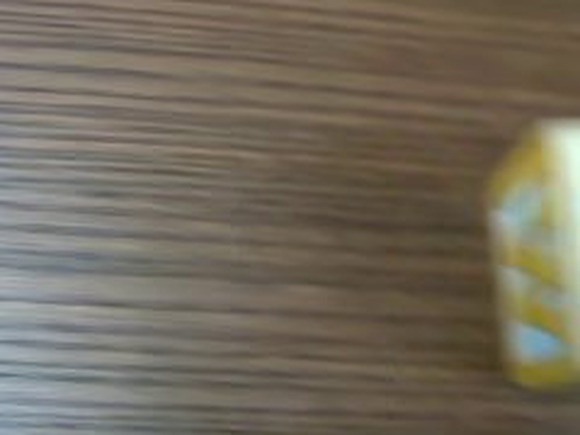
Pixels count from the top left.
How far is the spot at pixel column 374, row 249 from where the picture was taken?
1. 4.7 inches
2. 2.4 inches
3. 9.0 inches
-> 1
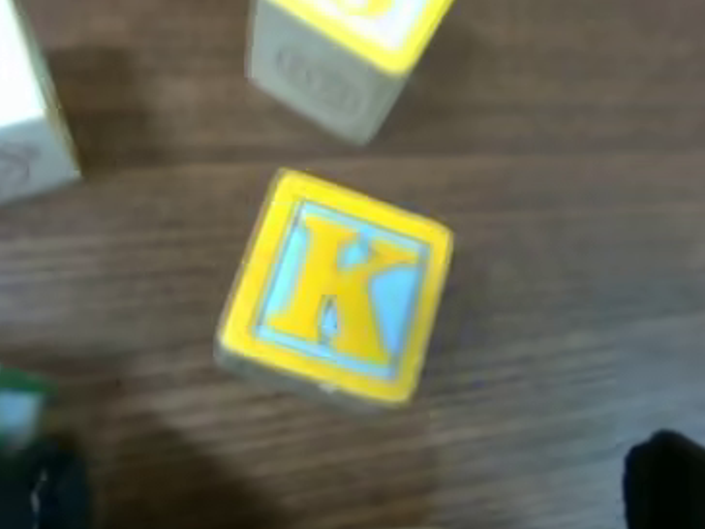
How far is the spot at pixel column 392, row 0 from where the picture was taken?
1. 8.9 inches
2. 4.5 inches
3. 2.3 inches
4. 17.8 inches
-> 2
